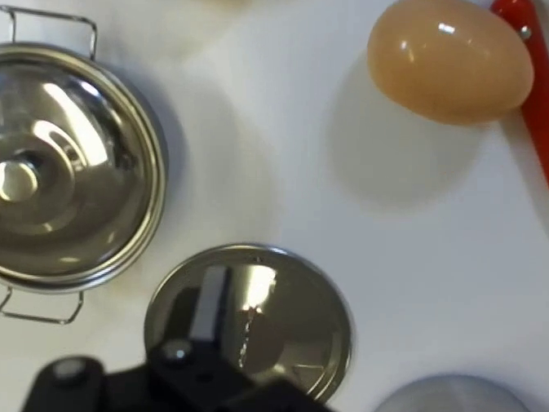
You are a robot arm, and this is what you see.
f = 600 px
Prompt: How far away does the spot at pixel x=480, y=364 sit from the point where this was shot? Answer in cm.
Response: Roughly 28.0 cm from the viewpoint.

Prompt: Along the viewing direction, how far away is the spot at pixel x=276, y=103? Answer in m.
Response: That's 0.253 m.

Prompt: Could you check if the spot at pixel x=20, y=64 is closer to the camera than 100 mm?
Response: No.

